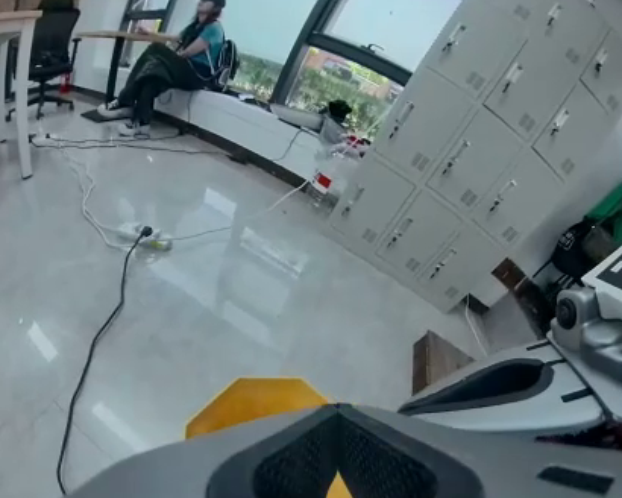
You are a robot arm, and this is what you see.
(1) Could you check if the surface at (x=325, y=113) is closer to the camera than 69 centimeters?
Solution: No.
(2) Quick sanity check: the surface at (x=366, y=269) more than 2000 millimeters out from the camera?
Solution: No.
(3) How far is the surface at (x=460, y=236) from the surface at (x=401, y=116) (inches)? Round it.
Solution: About 25 inches.
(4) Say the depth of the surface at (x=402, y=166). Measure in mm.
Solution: About 1031 millimeters.
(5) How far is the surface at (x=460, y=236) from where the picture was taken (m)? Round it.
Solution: About 1.04 meters.
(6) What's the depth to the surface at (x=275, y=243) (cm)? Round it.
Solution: About 105 centimeters.
